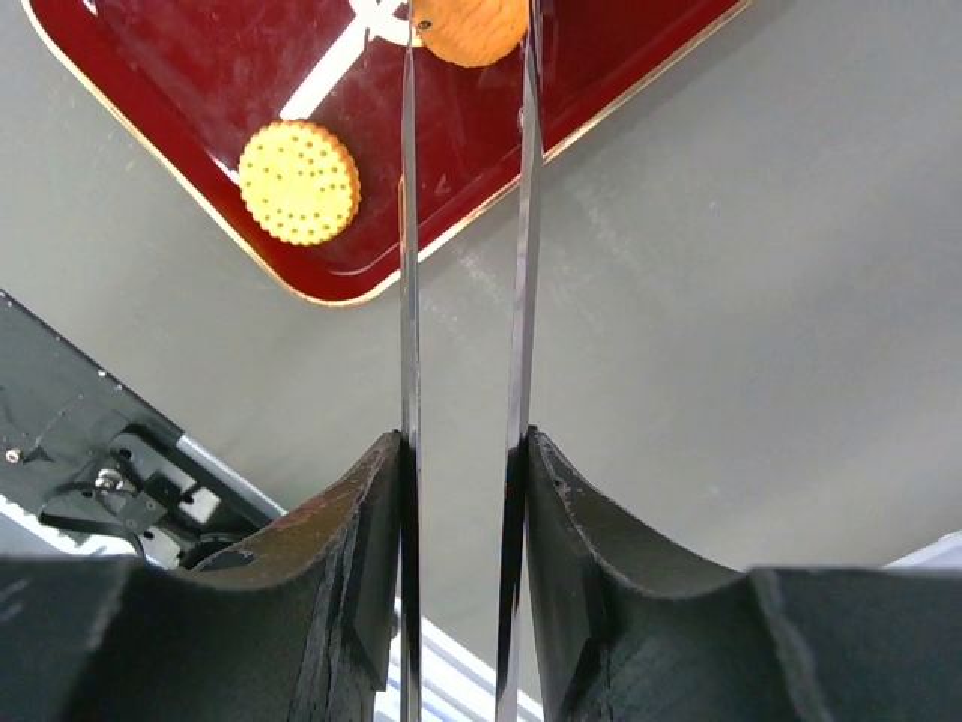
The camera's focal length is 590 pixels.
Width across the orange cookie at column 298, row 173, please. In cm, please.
4.7 cm
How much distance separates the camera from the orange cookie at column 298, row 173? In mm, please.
231 mm
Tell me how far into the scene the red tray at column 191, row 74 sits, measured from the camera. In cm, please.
22.6 cm
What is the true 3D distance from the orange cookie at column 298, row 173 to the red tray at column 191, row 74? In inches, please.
2.2 in
